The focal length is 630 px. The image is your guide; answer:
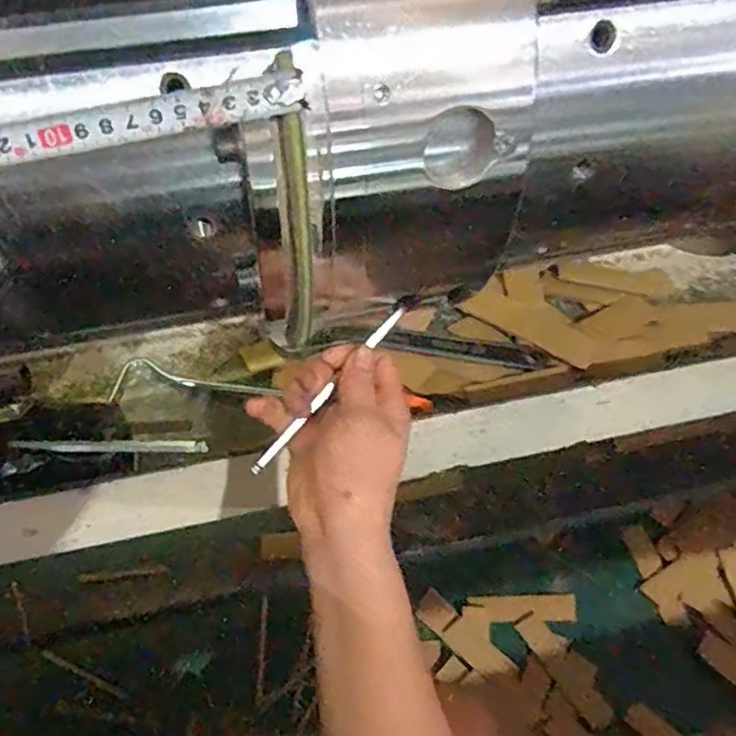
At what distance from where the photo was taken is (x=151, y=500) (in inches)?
22.45

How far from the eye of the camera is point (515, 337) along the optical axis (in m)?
0.701

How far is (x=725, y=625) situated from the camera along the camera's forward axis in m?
0.904

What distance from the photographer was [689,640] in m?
0.884

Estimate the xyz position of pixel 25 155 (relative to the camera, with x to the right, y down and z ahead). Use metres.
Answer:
(-0.136, -0.084, 0.245)

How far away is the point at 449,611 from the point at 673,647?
0.309 metres

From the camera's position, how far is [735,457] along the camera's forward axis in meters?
0.977

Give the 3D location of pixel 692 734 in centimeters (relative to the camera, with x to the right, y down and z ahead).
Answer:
(41.1, 46.8, 81.4)

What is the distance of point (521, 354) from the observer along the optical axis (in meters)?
0.679

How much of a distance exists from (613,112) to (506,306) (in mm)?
357

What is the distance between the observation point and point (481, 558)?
36.89 inches

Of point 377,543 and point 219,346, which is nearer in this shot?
point 377,543

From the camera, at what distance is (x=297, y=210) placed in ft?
0.965

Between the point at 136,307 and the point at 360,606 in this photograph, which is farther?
the point at 136,307

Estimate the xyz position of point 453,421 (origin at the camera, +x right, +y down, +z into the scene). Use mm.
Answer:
(79, 50, 593)

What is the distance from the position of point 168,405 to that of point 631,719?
0.711 metres

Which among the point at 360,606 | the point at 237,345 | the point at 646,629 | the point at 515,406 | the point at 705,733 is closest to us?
the point at 360,606

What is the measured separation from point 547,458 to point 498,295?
0.365 m

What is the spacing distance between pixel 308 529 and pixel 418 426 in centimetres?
25.5

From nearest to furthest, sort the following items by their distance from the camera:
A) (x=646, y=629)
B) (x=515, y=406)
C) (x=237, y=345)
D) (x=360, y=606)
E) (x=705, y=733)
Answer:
1. (x=360, y=606)
2. (x=515, y=406)
3. (x=237, y=345)
4. (x=705, y=733)
5. (x=646, y=629)

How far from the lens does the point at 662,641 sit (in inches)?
35.04

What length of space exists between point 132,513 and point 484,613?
1.800 feet

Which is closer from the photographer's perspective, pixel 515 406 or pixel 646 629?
pixel 515 406
